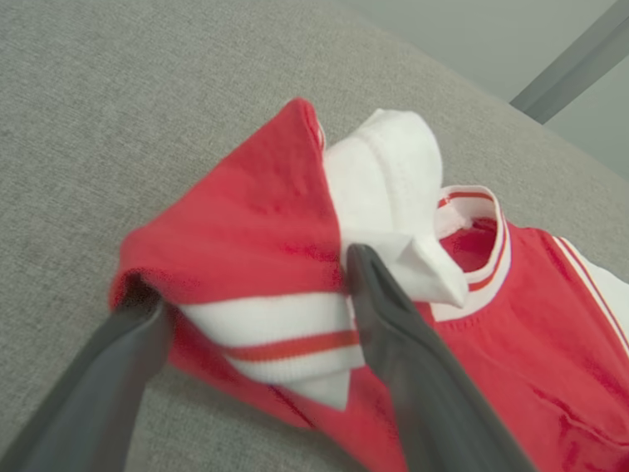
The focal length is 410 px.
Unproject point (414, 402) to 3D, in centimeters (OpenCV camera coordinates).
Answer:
(1.7, 2.8, 7.2)

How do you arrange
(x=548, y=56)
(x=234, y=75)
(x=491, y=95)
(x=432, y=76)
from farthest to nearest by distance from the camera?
(x=548, y=56), (x=491, y=95), (x=432, y=76), (x=234, y=75)

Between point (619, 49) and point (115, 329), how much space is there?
767mm

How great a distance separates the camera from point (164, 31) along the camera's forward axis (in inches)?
8.40

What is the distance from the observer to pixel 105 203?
0.146 m

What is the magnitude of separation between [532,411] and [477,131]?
20.6 cm

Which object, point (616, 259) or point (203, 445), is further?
point (616, 259)

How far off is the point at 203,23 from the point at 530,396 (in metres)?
0.248

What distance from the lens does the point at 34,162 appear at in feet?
0.461

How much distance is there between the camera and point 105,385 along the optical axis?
0.062 m

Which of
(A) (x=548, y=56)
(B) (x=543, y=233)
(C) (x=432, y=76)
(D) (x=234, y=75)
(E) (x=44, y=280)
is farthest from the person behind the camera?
(A) (x=548, y=56)

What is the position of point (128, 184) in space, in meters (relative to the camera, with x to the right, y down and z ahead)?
(-0.074, -0.021, 0.154)

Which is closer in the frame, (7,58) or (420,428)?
(420,428)

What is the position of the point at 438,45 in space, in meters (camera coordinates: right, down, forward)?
(0.185, -0.290, 0.645)

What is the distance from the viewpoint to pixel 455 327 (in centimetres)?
17.1

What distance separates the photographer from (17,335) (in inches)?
4.46

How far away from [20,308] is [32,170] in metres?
0.055

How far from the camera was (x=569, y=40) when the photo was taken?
24.28 inches

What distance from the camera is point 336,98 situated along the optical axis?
0.812 feet

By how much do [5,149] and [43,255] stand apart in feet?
0.159

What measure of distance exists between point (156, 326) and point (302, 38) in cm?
24.8

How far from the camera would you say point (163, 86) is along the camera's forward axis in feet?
0.622

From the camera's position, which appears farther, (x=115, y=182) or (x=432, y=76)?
(x=432, y=76)
